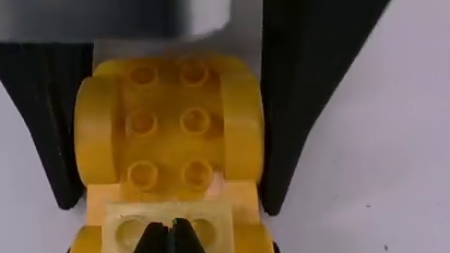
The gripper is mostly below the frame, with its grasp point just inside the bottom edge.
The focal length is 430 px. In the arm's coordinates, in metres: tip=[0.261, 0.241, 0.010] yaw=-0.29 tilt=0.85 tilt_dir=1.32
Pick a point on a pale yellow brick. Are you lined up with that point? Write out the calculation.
Pale yellow brick: at (220, 241)
Going straight down, the gripper lands at: (176, 252)
Gap right in the image ≈ 0.012 m
Gap up in the image ≈ 0.002 m
Image right, in the arm's axes = (cos(yaw), sin(yaw)) = (cos(-0.29), sin(-0.29)) = (0.958, -0.286)
Image up, in the arm's axes = (-sin(yaw), cos(yaw)) = (0.286, 0.958)
Move = gap right × image right + gap up × image up = 0.012 × (0.958, -0.286) + 0.002 × (0.286, 0.958) = (0.012, -0.002) m
New position = tip + move = (0.261, 0.241) + (0.012, -0.002) = (0.273, 0.239) m
Distance to move = √(0.012² + (-0.002)²) = 0.012 m
Lined up (within 0.02 m)? 0.012 < 0.02, so yes
